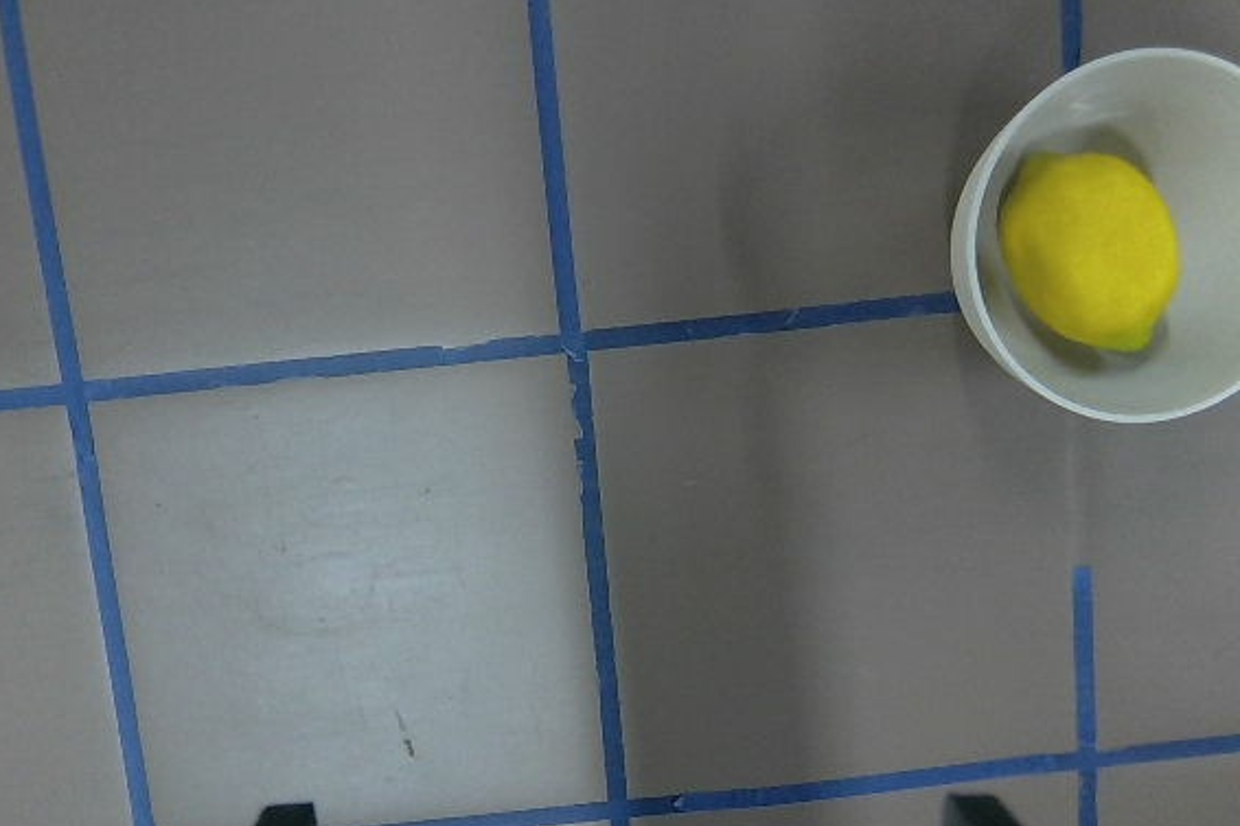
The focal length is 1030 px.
Jaw opening for the lemon at (1087,253)?
3.0 in.
From where this photo was taken, how far away is the lemon at (1087,253)?
17.9 in.
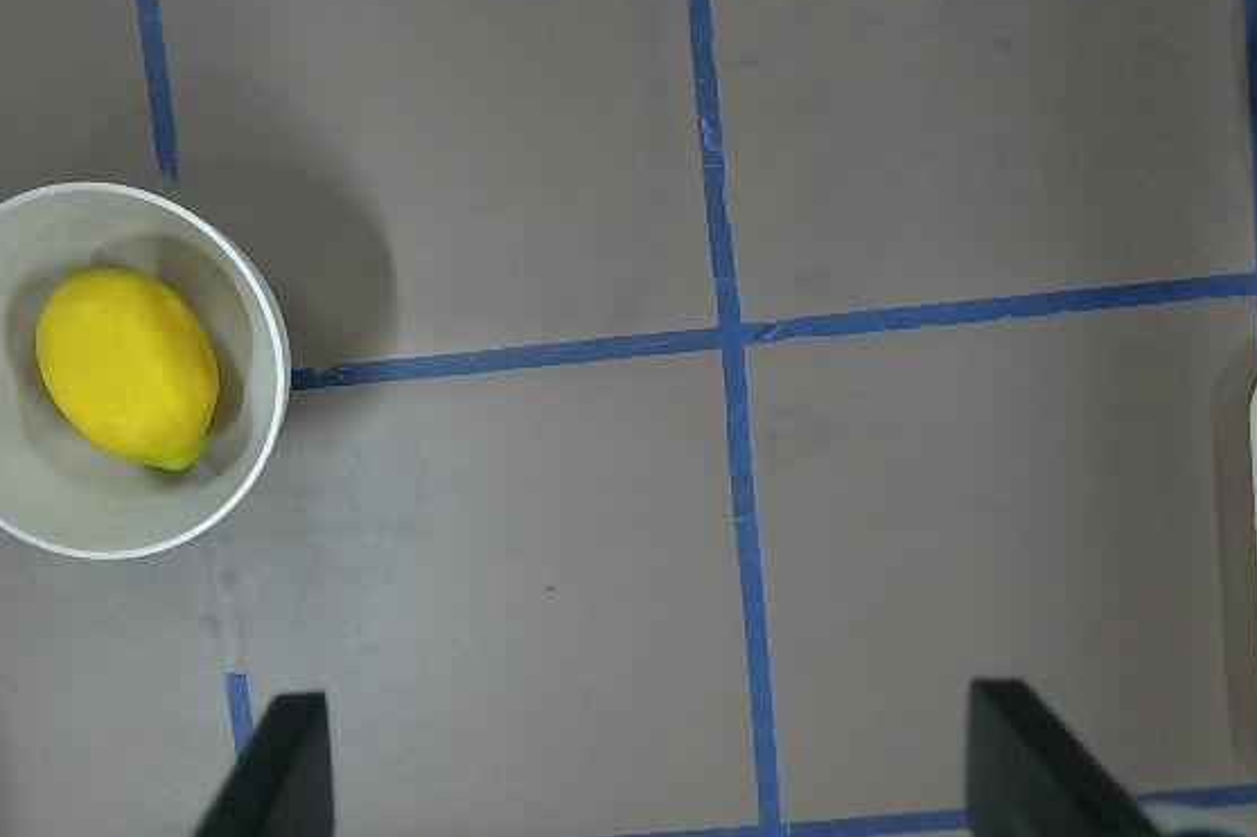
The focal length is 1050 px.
From where this photo was taken, how far away is the lemon at (127,366)?
16.9 in.
